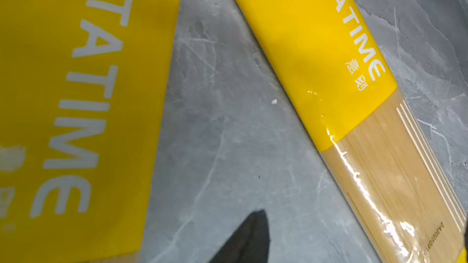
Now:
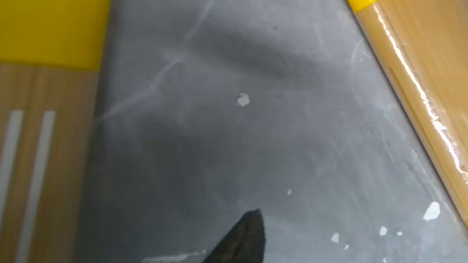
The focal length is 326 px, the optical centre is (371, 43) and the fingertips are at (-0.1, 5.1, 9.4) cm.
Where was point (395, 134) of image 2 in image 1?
[353, 245]
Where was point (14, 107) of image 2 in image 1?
out of view
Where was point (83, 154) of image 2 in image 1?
out of view
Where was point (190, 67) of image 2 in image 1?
[198, 223]
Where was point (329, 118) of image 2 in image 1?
[300, 242]
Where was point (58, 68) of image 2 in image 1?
[122, 255]
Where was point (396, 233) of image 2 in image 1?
out of view
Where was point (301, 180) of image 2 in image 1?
out of view
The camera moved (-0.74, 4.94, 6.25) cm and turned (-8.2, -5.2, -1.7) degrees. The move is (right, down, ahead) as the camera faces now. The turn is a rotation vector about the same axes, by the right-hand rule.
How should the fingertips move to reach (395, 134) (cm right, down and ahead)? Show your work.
Match in image 1: (353, 245)
Lens distortion: small, but non-square pixels can throw off triangulation
Depth by eye ~ 17.4 cm
Right of the camera ~ 1.3 cm
Down from the camera ~ 4.5 cm
Offset = (right, down, depth) - fingertips = (1.3, 4.5, 17.4) - (-0.1, 5.1, 9.4) = (1.4, -0.6, 8.0) cm
Between the fingers? no
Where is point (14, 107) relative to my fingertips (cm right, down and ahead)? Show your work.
Match in image 1: out of view, so can't triangulate
Depth by eye ~ 7.5 cm
Right of the camera = (x - centre x) * depth / focal length = (14 - 371) * 7.5 / 326 = -8.2 cm
Down from the camera = (y - centre y) * depth / focal length = (107 - 43) * 7.5 / 326 = 1.5 cm
Offset = (right, down, depth) - fingertips = (-8.2, 1.5, 7.5) - (-0.1, 5.1, 9.4) = (-8.1, -3.6, -1.9) cm
Between the fingers? no
